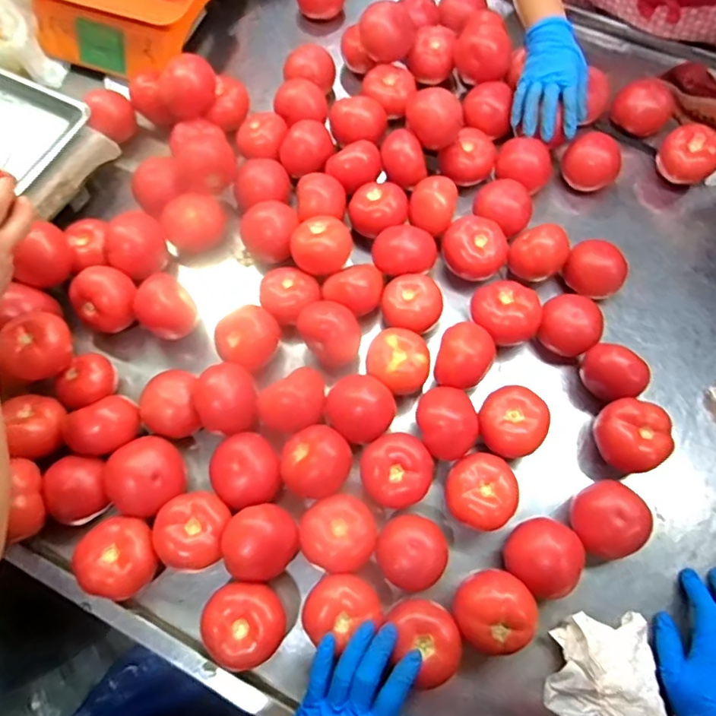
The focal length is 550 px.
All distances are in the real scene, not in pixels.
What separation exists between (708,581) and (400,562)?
12.75 inches

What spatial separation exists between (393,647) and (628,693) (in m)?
0.230

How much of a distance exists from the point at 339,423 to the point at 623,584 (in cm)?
34.9

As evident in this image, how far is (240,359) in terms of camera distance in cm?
64.5

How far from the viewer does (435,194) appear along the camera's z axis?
2.298 feet

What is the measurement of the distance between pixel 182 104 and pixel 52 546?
0.577m

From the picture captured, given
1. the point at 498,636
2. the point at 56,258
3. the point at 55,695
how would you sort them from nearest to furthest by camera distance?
the point at 498,636 → the point at 56,258 → the point at 55,695

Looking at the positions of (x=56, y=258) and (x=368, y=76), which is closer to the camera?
(x=56, y=258)

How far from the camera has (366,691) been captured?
19.34 inches

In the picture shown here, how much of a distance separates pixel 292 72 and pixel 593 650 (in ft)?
2.707

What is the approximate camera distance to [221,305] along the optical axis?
2.484ft

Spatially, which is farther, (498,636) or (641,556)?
(641,556)

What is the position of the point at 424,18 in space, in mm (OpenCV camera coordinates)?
(102, -522, 847)

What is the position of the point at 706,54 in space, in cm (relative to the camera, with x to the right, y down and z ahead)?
(52.0, -45.3, 82.1)

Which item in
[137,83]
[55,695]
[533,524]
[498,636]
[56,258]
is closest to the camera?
[498,636]

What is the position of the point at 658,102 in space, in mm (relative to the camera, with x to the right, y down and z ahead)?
(419, -355, 767)

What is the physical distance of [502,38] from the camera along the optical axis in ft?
2.502

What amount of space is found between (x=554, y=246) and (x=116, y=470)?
22.15 inches

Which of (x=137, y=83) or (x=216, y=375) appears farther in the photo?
(x=137, y=83)

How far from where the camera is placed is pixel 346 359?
0.647 meters

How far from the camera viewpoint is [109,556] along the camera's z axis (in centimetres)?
55.1

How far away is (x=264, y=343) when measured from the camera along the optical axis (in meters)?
0.647

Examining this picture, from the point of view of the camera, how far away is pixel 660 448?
1.935ft
